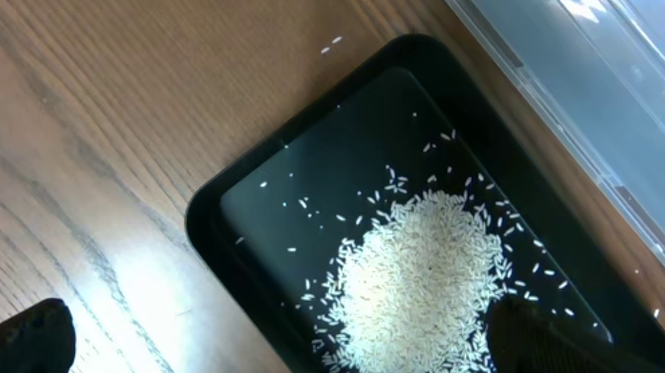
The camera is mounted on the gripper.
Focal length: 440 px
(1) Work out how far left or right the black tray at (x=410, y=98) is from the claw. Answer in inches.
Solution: 4in to the right.
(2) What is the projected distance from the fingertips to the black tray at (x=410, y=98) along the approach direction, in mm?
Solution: 210mm.
